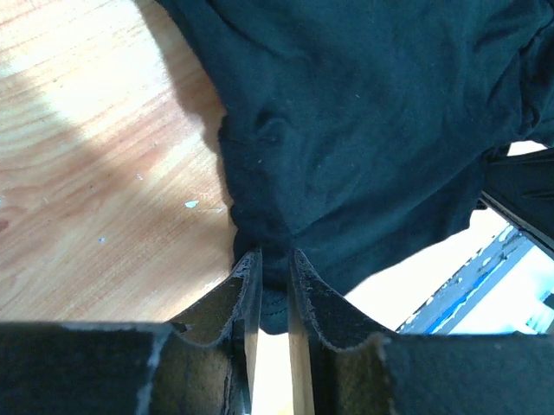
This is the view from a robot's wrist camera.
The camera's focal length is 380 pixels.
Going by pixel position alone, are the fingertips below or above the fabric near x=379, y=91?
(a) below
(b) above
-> a
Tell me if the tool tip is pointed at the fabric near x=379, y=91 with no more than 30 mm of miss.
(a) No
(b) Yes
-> a
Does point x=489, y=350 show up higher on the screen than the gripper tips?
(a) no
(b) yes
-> a
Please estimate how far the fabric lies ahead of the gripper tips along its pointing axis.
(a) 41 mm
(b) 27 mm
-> a
